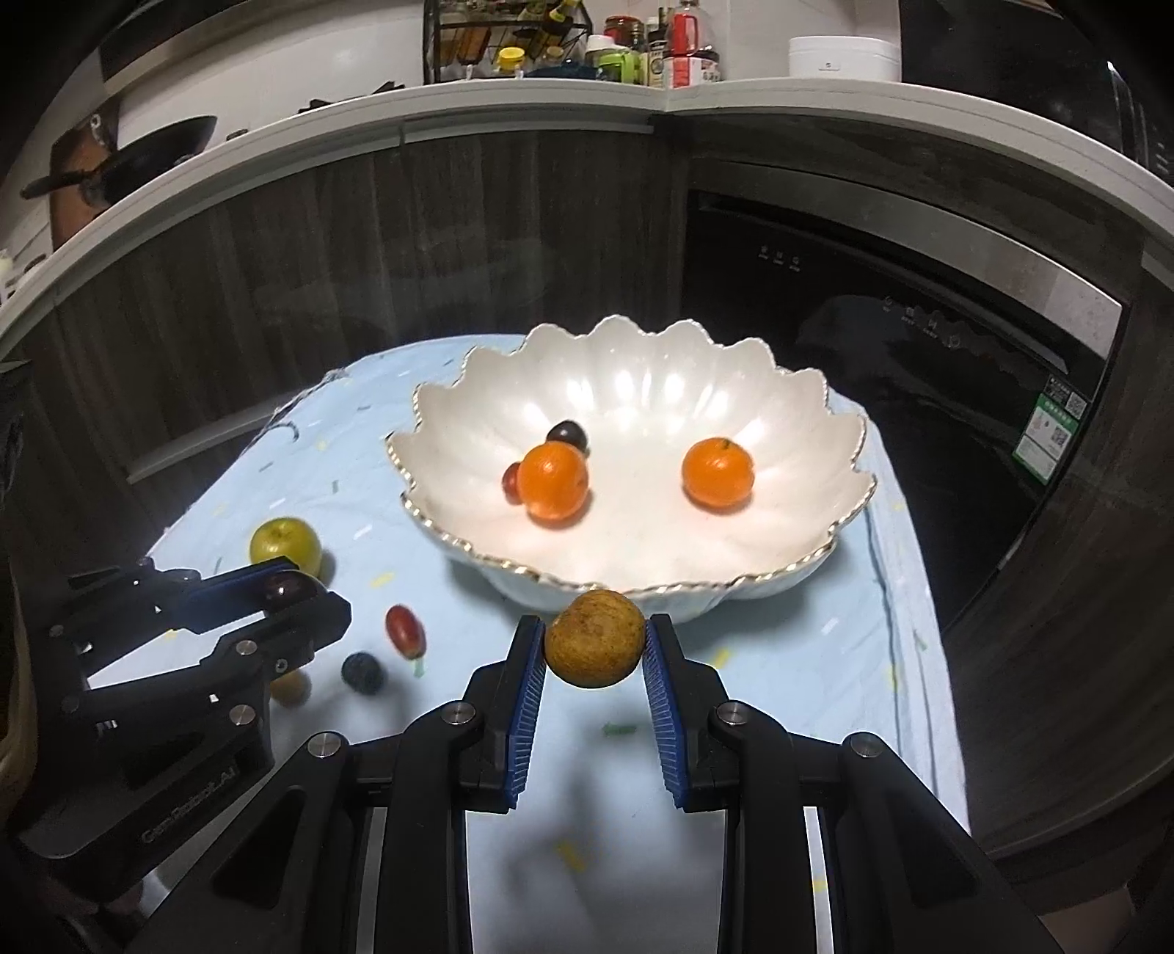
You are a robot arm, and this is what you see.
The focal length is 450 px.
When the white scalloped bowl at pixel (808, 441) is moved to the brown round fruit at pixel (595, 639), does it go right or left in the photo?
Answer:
left
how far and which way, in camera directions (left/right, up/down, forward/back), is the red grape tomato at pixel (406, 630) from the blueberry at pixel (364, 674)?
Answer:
right by 16 millimetres / up by 19 millimetres / forward by 20 millimetres
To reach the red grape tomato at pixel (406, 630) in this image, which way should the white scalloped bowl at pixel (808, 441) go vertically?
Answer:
down
